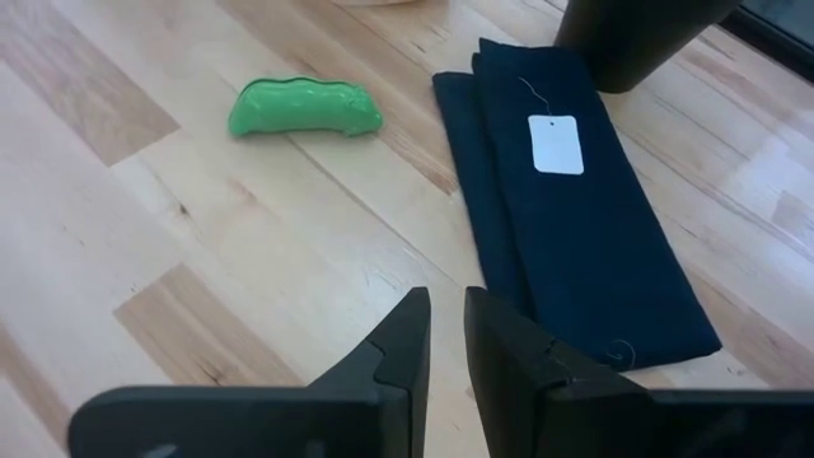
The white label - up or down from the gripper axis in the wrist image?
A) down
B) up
B
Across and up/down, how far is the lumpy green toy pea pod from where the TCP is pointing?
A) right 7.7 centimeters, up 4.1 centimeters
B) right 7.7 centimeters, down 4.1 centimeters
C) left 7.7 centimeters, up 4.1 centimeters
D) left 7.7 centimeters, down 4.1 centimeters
C
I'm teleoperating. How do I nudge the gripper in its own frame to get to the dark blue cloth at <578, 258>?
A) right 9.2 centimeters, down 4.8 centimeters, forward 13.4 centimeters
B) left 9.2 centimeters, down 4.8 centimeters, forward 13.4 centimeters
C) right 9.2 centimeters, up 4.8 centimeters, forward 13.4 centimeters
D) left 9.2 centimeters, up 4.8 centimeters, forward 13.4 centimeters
A
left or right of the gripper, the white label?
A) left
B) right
B
